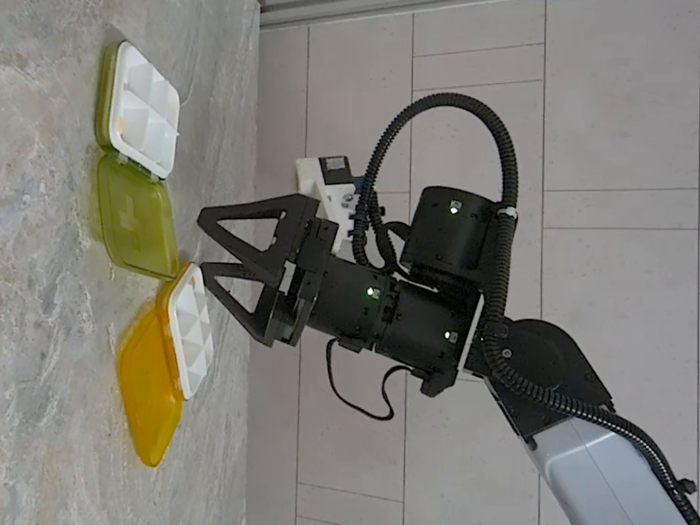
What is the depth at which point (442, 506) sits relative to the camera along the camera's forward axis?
2.487 ft

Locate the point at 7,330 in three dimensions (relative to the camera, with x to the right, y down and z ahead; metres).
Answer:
(-0.167, 0.033, 0.272)

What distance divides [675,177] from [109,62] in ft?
1.885

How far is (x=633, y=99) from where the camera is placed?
2.375ft

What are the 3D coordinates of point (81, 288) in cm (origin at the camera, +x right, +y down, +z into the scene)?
(-15.9, 1.6, 34.1)

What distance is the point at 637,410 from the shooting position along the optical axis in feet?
2.380

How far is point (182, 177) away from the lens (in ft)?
1.607

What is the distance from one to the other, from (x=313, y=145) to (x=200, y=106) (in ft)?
0.820

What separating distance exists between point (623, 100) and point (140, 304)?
21.26 inches

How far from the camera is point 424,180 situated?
0.750m

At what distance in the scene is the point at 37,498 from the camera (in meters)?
0.303

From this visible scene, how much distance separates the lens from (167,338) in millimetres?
449

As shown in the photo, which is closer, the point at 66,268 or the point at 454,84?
the point at 66,268

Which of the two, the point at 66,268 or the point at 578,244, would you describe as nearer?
the point at 66,268

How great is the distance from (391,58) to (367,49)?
0.029 meters

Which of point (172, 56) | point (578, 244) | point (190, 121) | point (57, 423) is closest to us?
point (57, 423)

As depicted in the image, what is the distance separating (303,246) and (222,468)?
0.259 metres

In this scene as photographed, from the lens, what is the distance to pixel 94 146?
1.144 feet

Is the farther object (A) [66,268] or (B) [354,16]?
(B) [354,16]

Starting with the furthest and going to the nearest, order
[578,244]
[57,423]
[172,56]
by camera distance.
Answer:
[578,244] → [172,56] → [57,423]

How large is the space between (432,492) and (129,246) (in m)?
0.502

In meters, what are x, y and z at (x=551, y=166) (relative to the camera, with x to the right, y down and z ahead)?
(0.195, -0.095, 0.735)

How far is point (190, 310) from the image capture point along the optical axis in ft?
1.600
